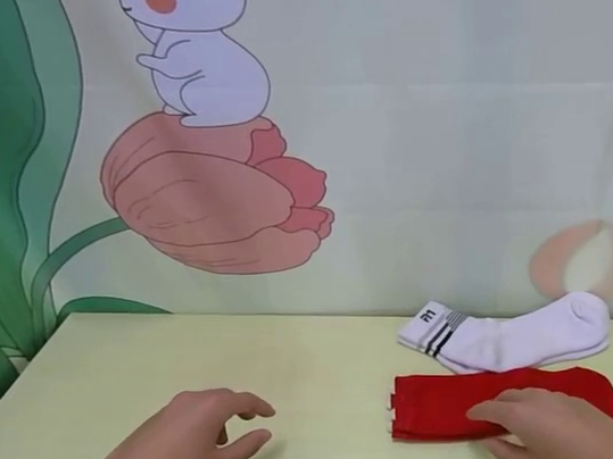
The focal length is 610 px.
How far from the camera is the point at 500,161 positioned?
60.2cm

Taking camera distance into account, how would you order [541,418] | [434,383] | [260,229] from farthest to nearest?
[260,229] > [434,383] > [541,418]

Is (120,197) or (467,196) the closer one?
(467,196)

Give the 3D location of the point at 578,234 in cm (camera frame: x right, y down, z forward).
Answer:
(30.8, 0.5, 65.3)

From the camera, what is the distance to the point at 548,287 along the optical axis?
0.707m

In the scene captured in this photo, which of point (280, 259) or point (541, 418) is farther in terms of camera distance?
point (280, 259)

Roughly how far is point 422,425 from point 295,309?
25.1cm

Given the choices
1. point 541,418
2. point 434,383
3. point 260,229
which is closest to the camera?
point 541,418

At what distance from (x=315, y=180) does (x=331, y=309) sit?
8.08 inches

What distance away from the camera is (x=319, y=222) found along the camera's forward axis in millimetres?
690

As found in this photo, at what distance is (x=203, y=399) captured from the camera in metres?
0.514

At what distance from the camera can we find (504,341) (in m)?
0.656

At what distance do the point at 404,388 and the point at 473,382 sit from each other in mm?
75

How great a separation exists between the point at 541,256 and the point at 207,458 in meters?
0.432

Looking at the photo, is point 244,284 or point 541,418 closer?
point 541,418

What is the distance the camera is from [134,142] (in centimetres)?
66.1

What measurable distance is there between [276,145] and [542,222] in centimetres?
29.8

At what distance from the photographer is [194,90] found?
0.608 m

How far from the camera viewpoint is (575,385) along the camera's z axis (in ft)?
2.004

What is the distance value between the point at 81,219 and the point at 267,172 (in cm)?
22.7

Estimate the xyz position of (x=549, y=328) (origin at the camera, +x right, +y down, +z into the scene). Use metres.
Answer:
(0.276, 0.128, 0.659)

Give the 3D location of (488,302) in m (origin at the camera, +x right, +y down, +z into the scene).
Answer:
(0.224, 0.101, 0.731)

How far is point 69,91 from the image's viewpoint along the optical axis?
2.085ft
